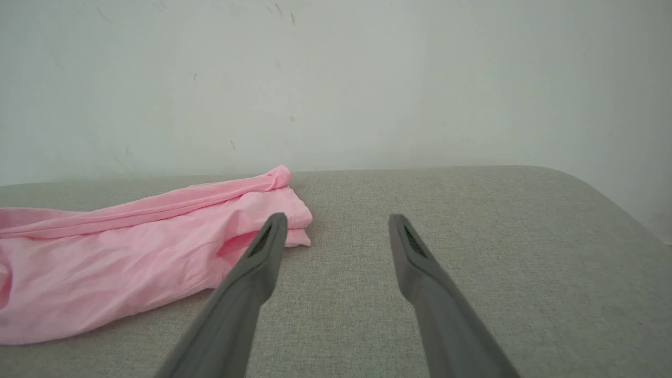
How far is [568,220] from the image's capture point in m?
0.274

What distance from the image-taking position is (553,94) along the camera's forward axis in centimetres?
41.7

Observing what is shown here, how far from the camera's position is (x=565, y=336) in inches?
6.76

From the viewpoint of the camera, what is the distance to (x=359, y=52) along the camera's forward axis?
403mm

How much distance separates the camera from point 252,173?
0.552 metres

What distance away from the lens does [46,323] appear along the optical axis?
0.184 metres

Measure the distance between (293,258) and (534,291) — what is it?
195mm

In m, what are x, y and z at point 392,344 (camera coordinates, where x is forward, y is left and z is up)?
(0.174, -0.037, -0.102)

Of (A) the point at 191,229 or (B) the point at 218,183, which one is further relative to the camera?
(B) the point at 218,183

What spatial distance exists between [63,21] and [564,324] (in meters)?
0.734

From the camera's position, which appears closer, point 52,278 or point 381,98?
point 52,278

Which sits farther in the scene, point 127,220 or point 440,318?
point 127,220

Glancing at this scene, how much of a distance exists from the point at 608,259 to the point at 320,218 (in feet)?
0.880

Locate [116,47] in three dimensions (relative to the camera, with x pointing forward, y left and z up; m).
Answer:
(0.419, 0.358, 0.231)

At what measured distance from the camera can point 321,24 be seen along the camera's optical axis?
0.383 metres

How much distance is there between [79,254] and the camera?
0.755ft

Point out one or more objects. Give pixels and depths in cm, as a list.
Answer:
- garment (128,248): 23.4 cm

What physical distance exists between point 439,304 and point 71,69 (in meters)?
0.663
